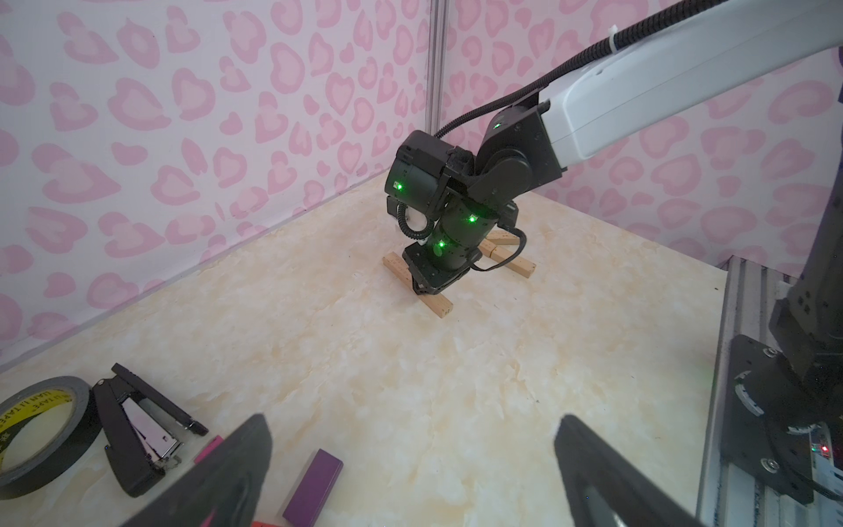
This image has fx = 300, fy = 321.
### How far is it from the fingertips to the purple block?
27.5 cm

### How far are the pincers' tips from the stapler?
37.6 cm

